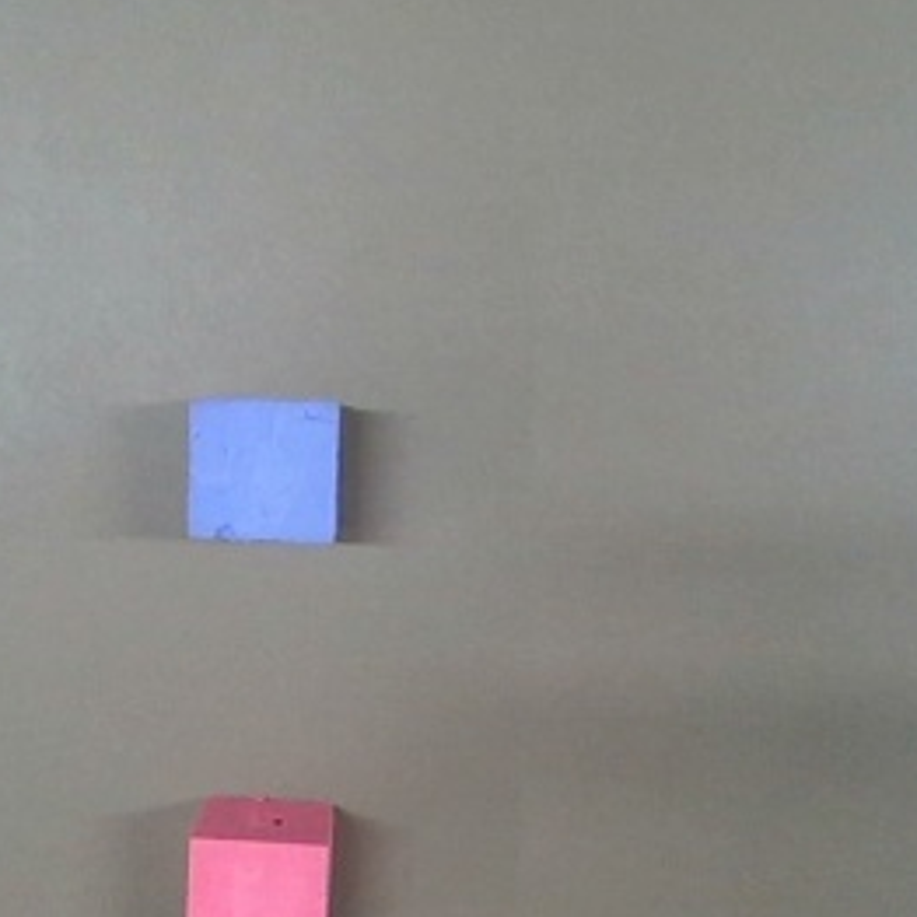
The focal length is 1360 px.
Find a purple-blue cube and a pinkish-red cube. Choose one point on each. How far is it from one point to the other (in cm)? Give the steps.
Purple-blue cube: at (267, 470), depth ~ 56.5 cm
Pinkish-red cube: at (260, 890), depth ~ 58.3 cm
Difference in the image plane ~ 18.0 cm
Depth difference = 58.3 - 56.5 = 1.8 cm
Distance = sqrt(difference in the image plane**2 + depth difference**2) = sqrt(18.0**2 + 1.8**2) = 18.1 cm
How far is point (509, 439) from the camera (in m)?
0.62
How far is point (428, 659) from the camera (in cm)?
63.0
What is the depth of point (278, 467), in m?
0.56
